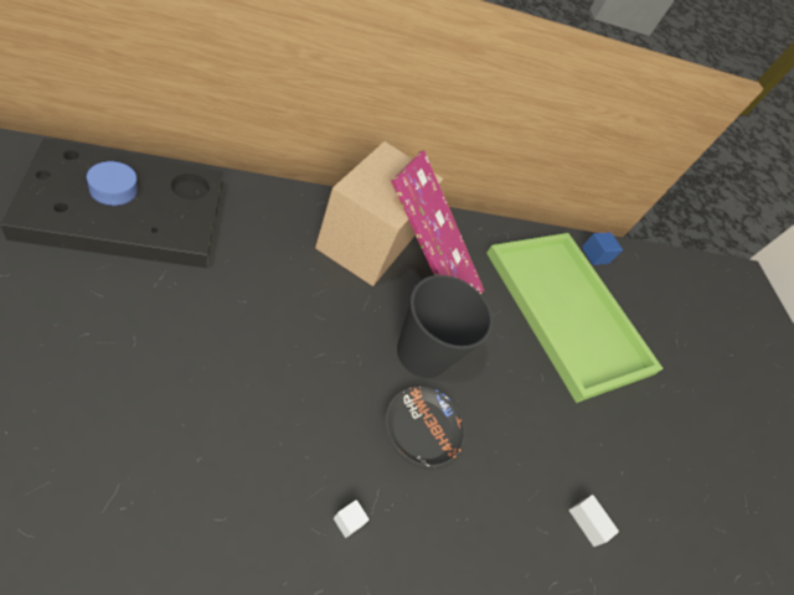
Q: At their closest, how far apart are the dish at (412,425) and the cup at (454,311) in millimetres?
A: 15
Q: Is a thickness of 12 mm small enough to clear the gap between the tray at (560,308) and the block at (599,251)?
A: Yes
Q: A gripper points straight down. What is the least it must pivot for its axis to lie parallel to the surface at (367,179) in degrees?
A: 90
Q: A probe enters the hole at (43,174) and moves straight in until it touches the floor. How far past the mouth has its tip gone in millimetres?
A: 7
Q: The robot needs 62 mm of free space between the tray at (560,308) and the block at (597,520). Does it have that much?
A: Yes
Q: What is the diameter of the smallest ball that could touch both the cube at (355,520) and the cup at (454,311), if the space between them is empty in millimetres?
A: 148
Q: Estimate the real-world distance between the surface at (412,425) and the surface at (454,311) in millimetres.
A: 127
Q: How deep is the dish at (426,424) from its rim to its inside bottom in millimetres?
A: 9
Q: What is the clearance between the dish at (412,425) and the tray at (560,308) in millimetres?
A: 153
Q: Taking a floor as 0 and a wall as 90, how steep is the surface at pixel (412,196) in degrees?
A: 43
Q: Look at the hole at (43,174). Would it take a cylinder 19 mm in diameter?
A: No
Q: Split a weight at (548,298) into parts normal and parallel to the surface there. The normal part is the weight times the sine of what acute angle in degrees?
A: 90
